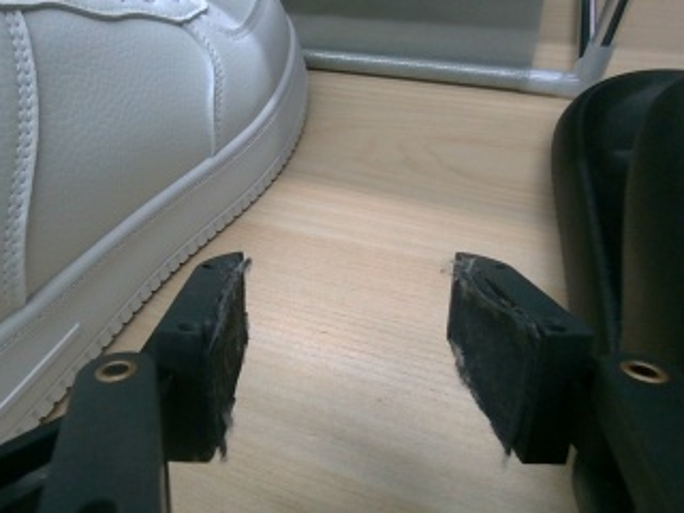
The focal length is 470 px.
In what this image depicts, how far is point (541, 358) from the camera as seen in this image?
0.232ft

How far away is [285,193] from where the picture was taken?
0.657 ft

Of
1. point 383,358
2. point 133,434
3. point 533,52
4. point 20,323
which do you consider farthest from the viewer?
point 533,52

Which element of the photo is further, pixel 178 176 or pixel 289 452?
pixel 178 176

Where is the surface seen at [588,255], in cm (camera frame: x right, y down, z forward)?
(7.2, 0.0, 14.1)

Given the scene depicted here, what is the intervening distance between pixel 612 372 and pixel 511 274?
1.04 inches

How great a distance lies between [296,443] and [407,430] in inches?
1.21

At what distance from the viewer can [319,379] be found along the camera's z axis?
140mm

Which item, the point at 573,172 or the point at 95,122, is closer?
the point at 95,122

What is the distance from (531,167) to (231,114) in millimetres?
130

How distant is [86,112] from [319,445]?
110 millimetres

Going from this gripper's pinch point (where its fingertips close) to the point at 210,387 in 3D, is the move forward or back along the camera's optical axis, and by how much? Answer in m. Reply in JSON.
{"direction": "back", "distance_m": 0.042}

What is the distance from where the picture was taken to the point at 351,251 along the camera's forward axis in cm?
17.6

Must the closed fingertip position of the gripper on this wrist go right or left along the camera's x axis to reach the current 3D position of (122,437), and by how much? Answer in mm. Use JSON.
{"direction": "left", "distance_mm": 26}

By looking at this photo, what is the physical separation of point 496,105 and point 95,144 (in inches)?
7.75

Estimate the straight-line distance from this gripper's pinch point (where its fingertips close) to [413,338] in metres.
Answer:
0.047

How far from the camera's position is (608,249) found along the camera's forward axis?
0.139 metres

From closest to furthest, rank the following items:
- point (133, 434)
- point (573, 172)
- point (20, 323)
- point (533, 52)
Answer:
1. point (133, 434)
2. point (20, 323)
3. point (573, 172)
4. point (533, 52)

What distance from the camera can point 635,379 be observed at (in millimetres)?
66

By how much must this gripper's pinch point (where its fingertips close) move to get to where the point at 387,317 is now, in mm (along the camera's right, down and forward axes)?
(15, 12, 43)

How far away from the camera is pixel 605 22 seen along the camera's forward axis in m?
0.221

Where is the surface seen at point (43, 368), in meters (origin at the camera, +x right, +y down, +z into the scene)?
(-0.082, 0.031, 0.120)

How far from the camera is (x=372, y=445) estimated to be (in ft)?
0.415

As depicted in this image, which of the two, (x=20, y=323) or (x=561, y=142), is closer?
(x=20, y=323)

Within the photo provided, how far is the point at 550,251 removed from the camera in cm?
17.5

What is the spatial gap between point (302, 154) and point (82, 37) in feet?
0.371

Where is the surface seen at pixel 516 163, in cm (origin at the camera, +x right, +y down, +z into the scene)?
(7.7, -4.1, 21.1)
